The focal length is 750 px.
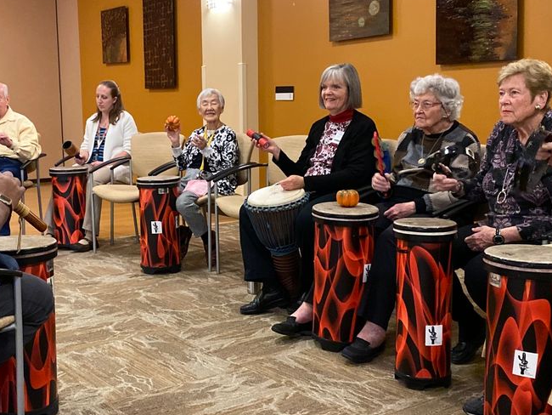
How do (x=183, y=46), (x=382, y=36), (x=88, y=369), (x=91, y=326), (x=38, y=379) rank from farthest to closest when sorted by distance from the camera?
(x=183, y=46)
(x=382, y=36)
(x=91, y=326)
(x=88, y=369)
(x=38, y=379)

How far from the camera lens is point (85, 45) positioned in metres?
9.37

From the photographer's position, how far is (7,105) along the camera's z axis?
570 centimetres

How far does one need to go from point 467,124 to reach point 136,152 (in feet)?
7.60

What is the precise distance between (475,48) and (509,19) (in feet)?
0.94

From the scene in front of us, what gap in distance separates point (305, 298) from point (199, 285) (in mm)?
1048

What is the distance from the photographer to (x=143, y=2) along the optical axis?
314 inches

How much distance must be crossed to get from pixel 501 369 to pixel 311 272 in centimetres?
157

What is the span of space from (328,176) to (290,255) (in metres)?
0.46

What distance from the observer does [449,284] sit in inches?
117

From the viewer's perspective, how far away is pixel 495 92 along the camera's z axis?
15.3 ft

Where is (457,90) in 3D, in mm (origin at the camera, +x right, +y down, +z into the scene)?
(817, -530, 3459)

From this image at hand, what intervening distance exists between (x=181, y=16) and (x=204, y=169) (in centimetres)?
305

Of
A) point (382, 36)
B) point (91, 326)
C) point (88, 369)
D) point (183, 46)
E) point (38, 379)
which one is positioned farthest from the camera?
point (183, 46)

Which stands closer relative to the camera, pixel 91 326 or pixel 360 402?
pixel 360 402

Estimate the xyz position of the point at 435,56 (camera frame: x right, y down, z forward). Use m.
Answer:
(1.05, -1.00, 5.03)

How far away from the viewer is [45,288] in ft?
7.95

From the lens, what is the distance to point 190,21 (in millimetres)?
7364

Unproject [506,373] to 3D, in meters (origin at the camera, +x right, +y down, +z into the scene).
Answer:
(0.72, 0.52, 2.41)

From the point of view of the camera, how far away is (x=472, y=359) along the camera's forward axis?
3.31 meters

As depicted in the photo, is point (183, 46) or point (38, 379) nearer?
point (38, 379)

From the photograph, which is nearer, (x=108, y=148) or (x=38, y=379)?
(x=38, y=379)

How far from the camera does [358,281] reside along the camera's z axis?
11.0ft
